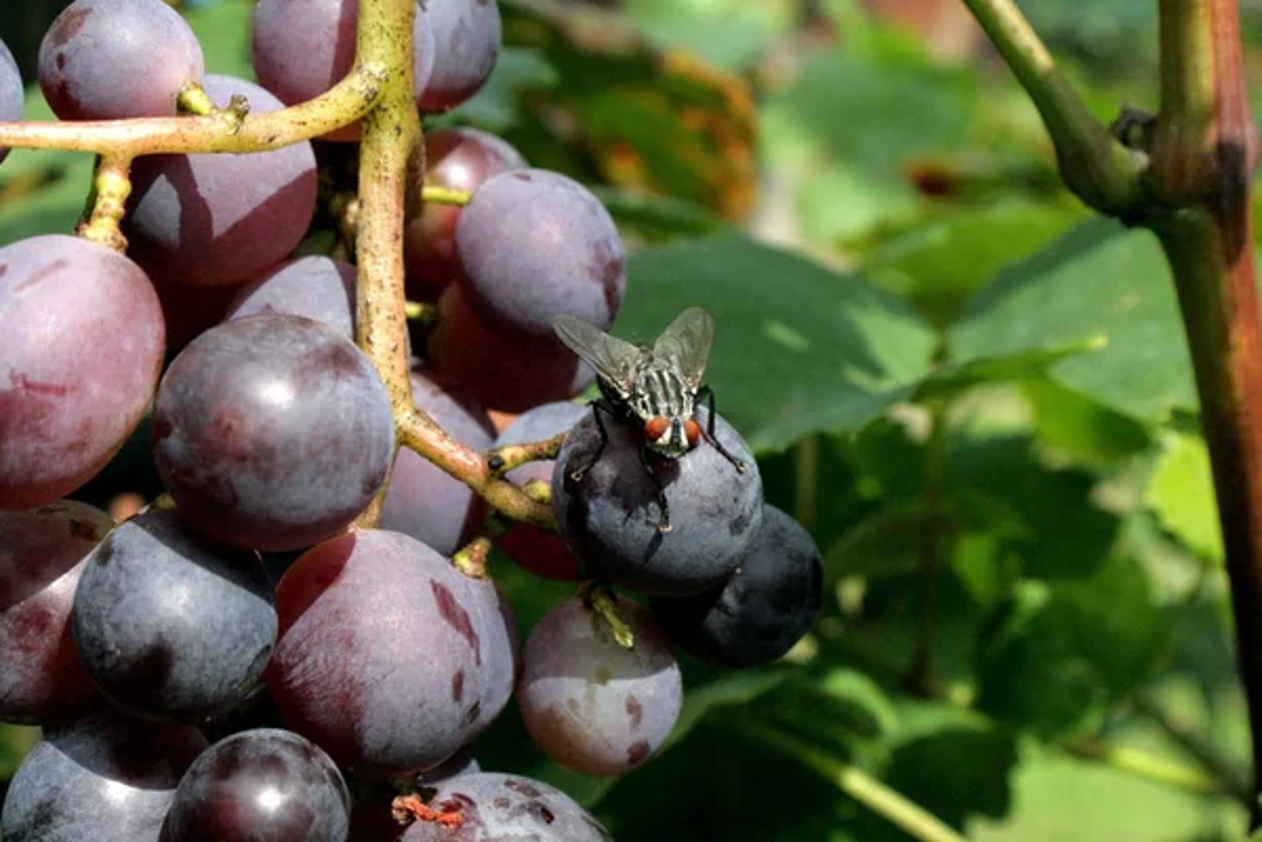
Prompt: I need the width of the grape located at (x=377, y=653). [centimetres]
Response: 1.7 cm

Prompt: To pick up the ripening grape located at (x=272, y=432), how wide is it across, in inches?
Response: 0.6 in

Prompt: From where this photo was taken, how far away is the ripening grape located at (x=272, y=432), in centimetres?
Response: 14.4 cm

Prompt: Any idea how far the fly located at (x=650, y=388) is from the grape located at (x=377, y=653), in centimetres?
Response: 2.7 cm

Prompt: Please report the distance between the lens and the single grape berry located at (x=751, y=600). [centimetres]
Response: 16.3 cm

